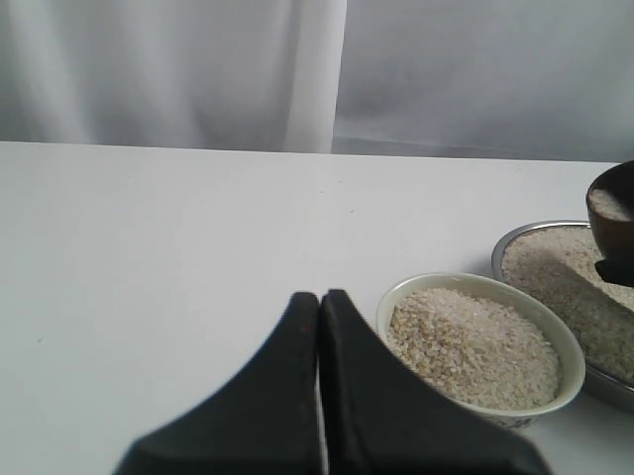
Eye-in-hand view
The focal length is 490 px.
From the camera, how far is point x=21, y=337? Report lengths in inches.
14.2 inches

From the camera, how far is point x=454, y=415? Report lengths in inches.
2.6 inches

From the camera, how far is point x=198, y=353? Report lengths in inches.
14.0 inches

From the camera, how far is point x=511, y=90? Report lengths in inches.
28.6 inches

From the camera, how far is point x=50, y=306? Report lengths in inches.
15.3 inches

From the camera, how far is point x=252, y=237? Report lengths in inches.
18.9 inches

